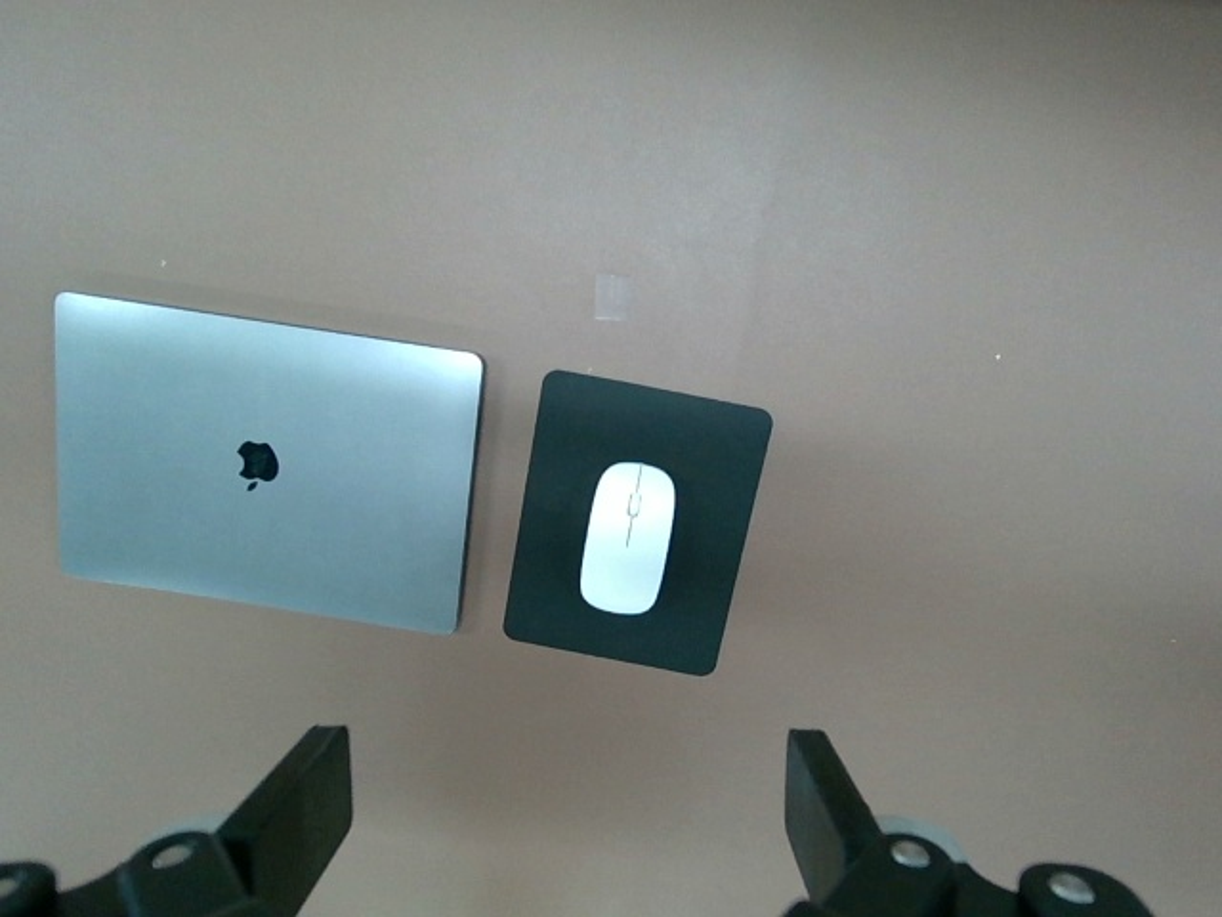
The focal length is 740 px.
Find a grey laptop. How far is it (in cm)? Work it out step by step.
Position in the image: (260, 463)
Endpoints: (57, 433), (471, 495)
Size in pixels = sqrt((471 - 57)**2 + (495 - 433)**2) = 419 px
Actual size ~ 30.6 cm
Distance = focal length * actual size / size in pixels = 740 * 30.6 / 419 = 54.0 cm
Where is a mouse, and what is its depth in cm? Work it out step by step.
Position in the image: (625, 553)
Endpoints: (614, 611), (641, 463)
Size in pixels = sqrt((641 - 614)**2 + (611 - 463)**2) = 150 px
Actual size ~ 11.0 cm
Distance = focal length * actual size / size in pixels = 740 * 11.0 / 150 = 54.3 cm
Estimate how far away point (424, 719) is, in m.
0.581
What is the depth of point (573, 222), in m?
0.496
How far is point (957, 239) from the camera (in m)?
0.487
